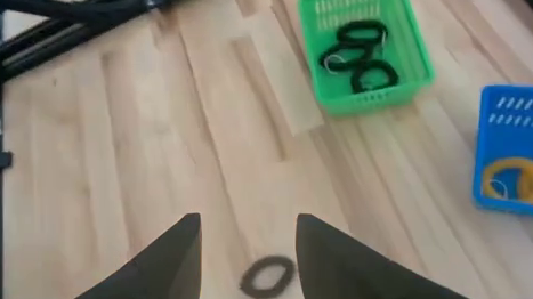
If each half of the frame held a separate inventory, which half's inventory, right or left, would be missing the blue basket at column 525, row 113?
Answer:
left
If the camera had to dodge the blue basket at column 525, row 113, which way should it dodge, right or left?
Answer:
left
